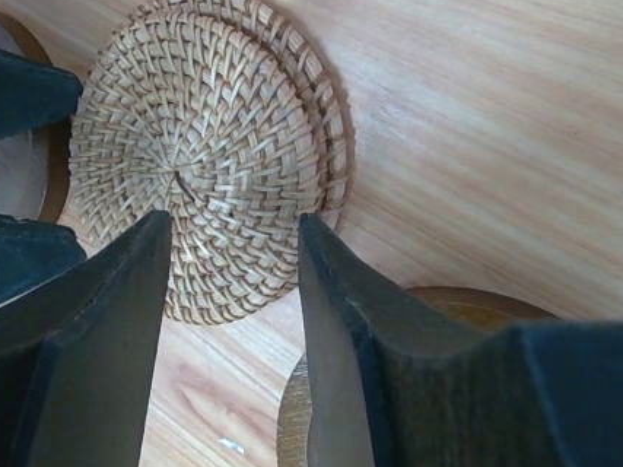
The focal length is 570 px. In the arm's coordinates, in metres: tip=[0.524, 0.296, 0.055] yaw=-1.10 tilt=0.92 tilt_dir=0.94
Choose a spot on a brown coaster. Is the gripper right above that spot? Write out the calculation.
Brown coaster: pixel (489, 313)
Where the gripper would land: (265, 216)
Error right in the picture ≈ 0.061 m
Error up in the picture ≈ -0.019 m
Picture right, in the arm's axes = (cos(yaw), sin(yaw)) = (cos(-1.10), sin(-1.10)) = (0.454, -0.891)
Picture up, in the arm's axes = (-sin(yaw), cos(yaw)) = (0.891, 0.454)
Move = error right * picture right + error up * picture up = 0.061 * (0.454, -0.891) + (-0.019) * (0.891, 0.454) = (0.011, -0.063) m
New position = tip + move = (0.524, 0.296) + (0.011, -0.063) = (0.535, 0.233) m
Distance to move = sqrt(0.011^2 + (-0.063)^2) = 0.064 m
Lined up (within 0.02 m)? 0.064 >= 0.02, so no
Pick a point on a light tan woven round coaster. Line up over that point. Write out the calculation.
Light tan woven round coaster: pixel (194, 127)
Where the gripper would land: (265, 216)
Error right in the picture ≈ -0.025 m
Error up in the picture ≈ 0.025 m
Picture right, in the arm's axes = (cos(yaw), sin(yaw)) = (cos(-1.10), sin(-1.10)) = (0.454, -0.891)
Picture up, in the arm's axes = (-sin(yaw), cos(yaw)) = (0.891, 0.454)
Move = error right * picture right + error up * picture up = -0.025 * (0.454, -0.891) + 0.025 * (0.891, 0.454) = (0.011, 0.034) m
New position = tip + move = (0.524, 0.296) + (0.011, 0.034) = (0.535, 0.330) m
Distance to move = sqrt(0.011^2 + 0.034^2) = 0.036 m
Lined up before moving (within 0.02 m)? 0.036 >= 0.02, so no
